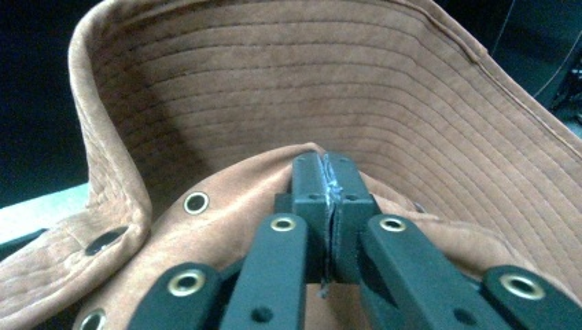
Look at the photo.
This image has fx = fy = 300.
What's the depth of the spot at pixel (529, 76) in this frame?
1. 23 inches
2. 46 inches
2. 46 inches
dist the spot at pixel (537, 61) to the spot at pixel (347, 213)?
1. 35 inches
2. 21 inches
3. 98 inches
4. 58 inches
4. 58 inches
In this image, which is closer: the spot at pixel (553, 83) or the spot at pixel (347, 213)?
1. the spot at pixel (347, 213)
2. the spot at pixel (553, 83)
1. the spot at pixel (347, 213)
